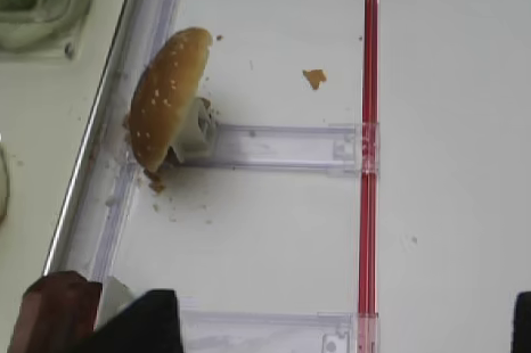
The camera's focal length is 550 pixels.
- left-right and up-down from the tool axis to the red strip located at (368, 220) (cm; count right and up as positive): (+1.6, -8.3)
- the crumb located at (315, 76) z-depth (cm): 41.9
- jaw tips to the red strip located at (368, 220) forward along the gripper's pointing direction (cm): 22.8
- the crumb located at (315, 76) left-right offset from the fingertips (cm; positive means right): -2.2
